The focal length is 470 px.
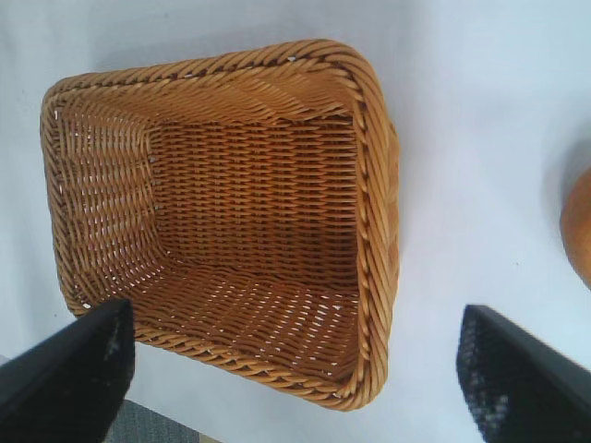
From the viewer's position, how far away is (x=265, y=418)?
403mm

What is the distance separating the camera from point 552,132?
26.7cm

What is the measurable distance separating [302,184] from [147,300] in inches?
6.28

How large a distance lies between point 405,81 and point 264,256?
0.554 feet

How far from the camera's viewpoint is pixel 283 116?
0.331 m

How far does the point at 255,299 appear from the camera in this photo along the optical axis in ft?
1.167

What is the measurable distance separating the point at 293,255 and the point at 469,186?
5.42 inches

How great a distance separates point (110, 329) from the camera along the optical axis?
10.4 centimetres

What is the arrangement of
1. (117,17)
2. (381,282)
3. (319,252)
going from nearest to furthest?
(381,282) < (319,252) < (117,17)

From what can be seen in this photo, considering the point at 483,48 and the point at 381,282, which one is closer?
the point at 381,282

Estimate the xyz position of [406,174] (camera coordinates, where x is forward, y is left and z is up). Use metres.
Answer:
(0.311, -0.071, 0.024)

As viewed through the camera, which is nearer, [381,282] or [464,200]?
[381,282]

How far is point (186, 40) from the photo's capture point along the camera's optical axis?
1.285 ft

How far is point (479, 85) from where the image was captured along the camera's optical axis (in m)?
0.282

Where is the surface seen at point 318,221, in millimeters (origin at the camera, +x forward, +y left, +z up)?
(345, -14, -7)

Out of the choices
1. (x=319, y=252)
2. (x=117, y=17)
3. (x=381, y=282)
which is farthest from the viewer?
(x=117, y=17)

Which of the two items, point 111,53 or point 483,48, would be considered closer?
point 483,48

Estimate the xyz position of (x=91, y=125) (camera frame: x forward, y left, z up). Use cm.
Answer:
(38.9, 16.9, 7.1)

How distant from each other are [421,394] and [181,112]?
26.9cm

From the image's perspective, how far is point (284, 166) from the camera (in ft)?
1.161

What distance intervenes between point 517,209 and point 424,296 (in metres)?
0.082

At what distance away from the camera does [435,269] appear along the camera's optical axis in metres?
0.310

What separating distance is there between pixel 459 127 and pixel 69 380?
26.0 centimetres
